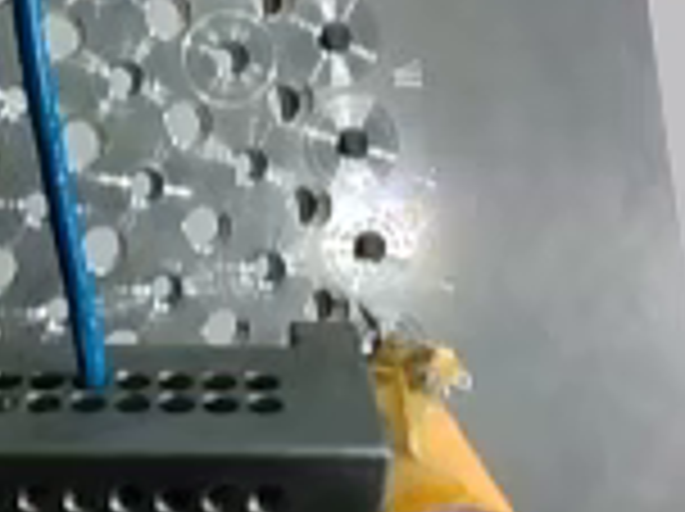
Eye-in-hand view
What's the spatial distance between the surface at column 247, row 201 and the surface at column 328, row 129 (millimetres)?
Best guess: 20 mm.
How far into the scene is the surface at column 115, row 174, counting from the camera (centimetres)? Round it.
Roughly 24 cm.
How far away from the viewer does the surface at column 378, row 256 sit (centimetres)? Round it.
The depth is 26 cm.
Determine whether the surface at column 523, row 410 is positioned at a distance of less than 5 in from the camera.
no
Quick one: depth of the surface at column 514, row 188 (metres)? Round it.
Estimated at 0.27 m.
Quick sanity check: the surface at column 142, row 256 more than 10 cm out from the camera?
yes
